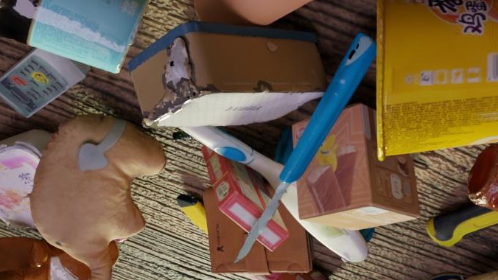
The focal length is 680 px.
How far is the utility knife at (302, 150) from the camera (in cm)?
60.1
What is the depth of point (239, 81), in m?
0.54
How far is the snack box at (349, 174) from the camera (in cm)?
63.5
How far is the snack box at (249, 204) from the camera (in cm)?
70.0
